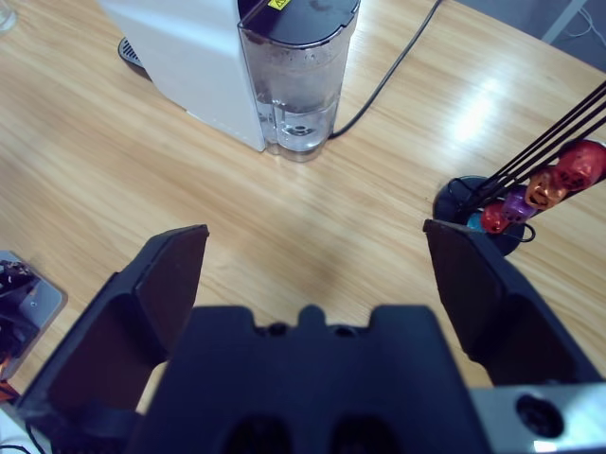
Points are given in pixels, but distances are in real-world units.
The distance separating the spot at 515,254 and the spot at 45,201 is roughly 59.3 cm.
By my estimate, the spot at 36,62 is 41.2 cm from the camera.
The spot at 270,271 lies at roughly 33.3 cm from the camera.
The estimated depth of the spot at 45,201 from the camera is 34.9 cm.
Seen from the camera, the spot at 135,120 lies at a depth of 38.6 cm.
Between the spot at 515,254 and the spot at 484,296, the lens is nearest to the spot at 484,296.
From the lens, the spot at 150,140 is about 37.8 cm away.
